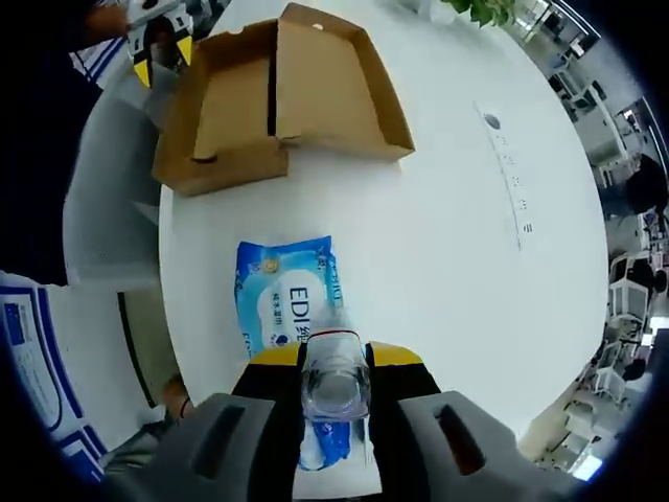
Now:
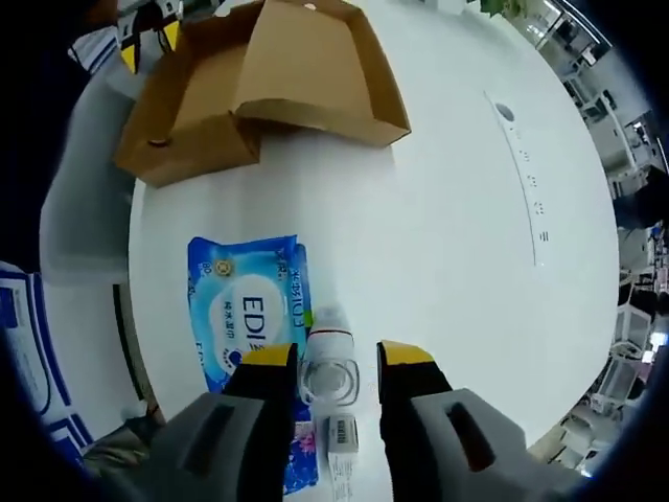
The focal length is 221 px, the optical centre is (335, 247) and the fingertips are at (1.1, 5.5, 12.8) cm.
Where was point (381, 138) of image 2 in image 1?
[391, 156]
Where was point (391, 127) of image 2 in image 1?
[400, 148]
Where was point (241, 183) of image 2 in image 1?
[275, 193]
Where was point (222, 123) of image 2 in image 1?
[268, 146]
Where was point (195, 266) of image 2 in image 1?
[245, 266]
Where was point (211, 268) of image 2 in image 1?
[259, 267]
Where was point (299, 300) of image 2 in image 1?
[338, 286]
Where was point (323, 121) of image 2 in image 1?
[348, 146]
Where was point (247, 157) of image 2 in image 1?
[278, 171]
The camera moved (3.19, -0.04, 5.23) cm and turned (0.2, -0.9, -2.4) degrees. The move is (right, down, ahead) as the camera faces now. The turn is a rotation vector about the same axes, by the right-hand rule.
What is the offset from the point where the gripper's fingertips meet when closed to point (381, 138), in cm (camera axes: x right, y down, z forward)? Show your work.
Match in image 1: (391, 156)
Lens distortion: too large to triangulate
Estimated depth ~ 19.2 cm
Right of the camera ~ 4.5 cm
Down from the camera ~ -10.6 cm
From the fingertips = (right, down, depth) - fingertips = (4.5, -10.6, 19.2) - (1.1, 5.5, 12.8) = (3.4, -16.1, 6.4) cm
Between the fingers? no
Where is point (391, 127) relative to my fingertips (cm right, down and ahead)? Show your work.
Match in image 1: (400, 148)
Lens distortion: too large to triangulate
Estimated depth ~ 17.0 cm
Right of the camera ~ 5.0 cm
Down from the camera ~ -10.7 cm
From the fingertips = (right, down, depth) - fingertips = (5.0, -10.7, 17.0) - (1.1, 5.5, 12.8) = (3.9, -16.2, 4.2) cm
Between the fingers? no
